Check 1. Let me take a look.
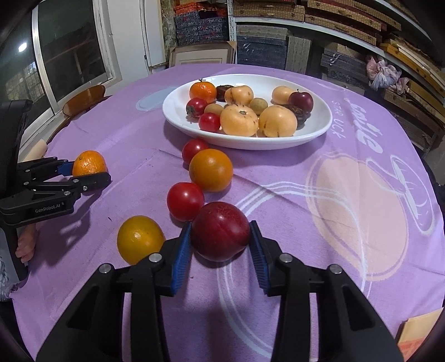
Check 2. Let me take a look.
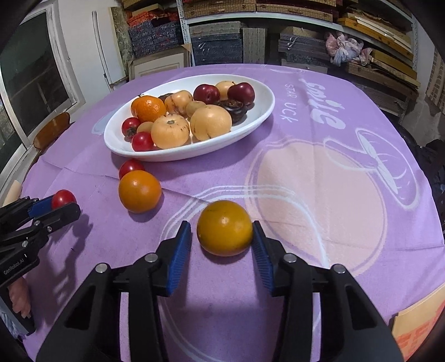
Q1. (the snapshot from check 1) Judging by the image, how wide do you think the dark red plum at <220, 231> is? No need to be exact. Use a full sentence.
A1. From the image, the width of the dark red plum at <220, 231> is estimated at 37 mm.

